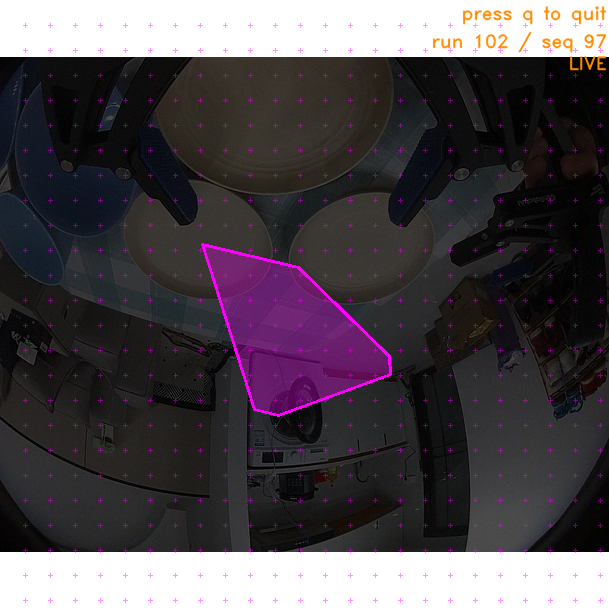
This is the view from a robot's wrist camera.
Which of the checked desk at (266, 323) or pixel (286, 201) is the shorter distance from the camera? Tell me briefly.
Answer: Pixel (286, 201) is closer.
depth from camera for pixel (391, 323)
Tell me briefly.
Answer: Depth: 1458 mm.
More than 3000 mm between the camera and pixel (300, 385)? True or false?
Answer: false
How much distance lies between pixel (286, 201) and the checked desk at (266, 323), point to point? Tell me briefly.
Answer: Roughly 269 mm in a straight line.
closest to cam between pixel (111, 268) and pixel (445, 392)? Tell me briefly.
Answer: Pixel (111, 268), I think.
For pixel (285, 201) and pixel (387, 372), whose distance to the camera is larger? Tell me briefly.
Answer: Pixel (387, 372), I'd say.
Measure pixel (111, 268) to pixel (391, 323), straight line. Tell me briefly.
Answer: I'd say 1524 mm.
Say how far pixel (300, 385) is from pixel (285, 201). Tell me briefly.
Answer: Roughly 1377 mm in a straight line.
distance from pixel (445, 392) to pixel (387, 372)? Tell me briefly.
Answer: Straight line: 722 mm.
